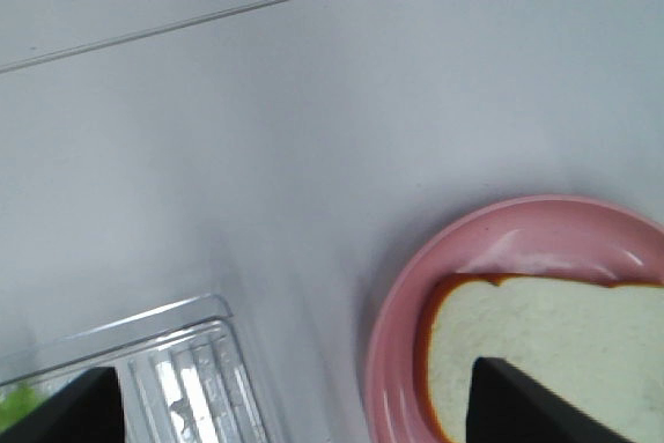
**how far left or right do the fingers have to go to be in line with the plate at pixel (x=577, y=237)
(Unit: cm)**
Roughly 16.1 centimetres right.

**camera to the plate at pixel (x=577, y=237) distance pls
(Unit: cm)**
The camera is 31.8 centimetres from the plate at pixel (x=577, y=237).

